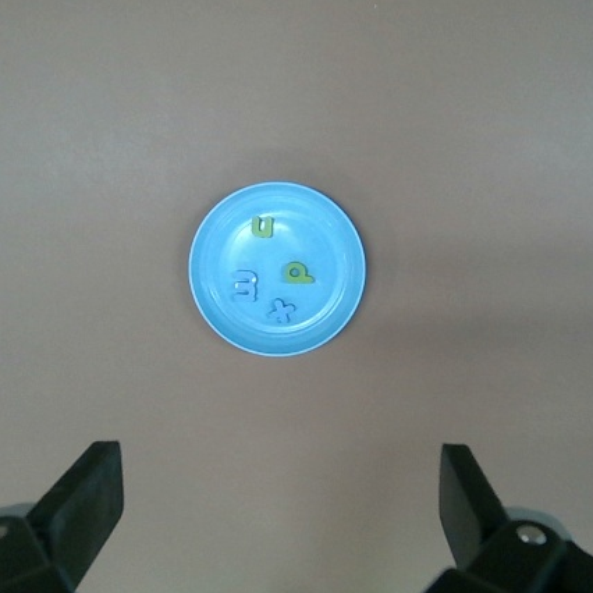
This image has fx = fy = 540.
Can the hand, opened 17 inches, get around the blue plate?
yep

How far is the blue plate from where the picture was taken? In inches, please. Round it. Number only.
25

